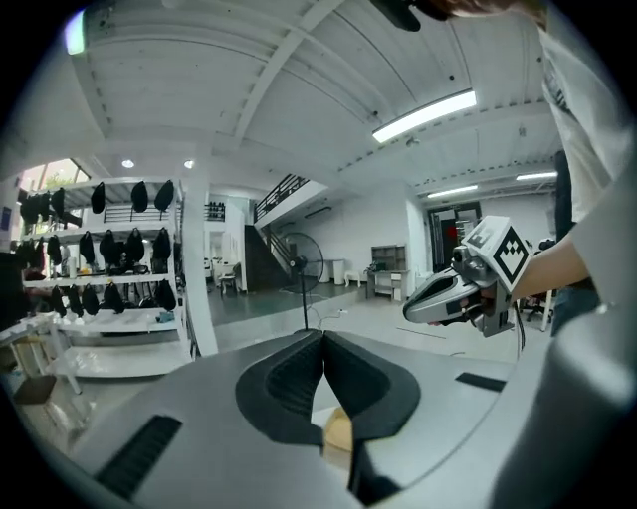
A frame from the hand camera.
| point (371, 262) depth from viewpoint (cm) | 384.6 |
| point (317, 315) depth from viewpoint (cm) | 267.5 |
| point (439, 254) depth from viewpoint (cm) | 482.8 |
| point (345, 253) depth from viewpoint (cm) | 443.7 |
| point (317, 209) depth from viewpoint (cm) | 503.5 |
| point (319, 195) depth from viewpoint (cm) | 367.5 |
